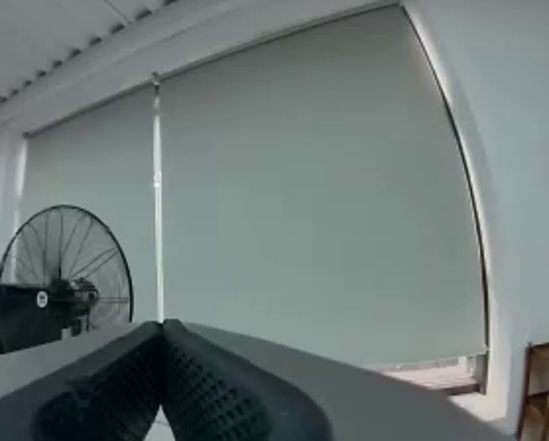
Identify whichever of pixel (x=282, y=247) and pixel (x=172, y=115) lies farther from the camera. -> pixel (x=172, y=115)
Which sits further from the lens, pixel (x=221, y=109) or pixel (x=378, y=319)? -> pixel (x=221, y=109)
Give me the depth of pixel (x=307, y=58). (in m) -> approx. 1.96 m
Give the depth of pixel (x=363, y=239) relative to the camera. (in m) -> approx. 1.78 m
What's the camera's distance to pixel (x=321, y=215), in m? -> approx. 1.84 m
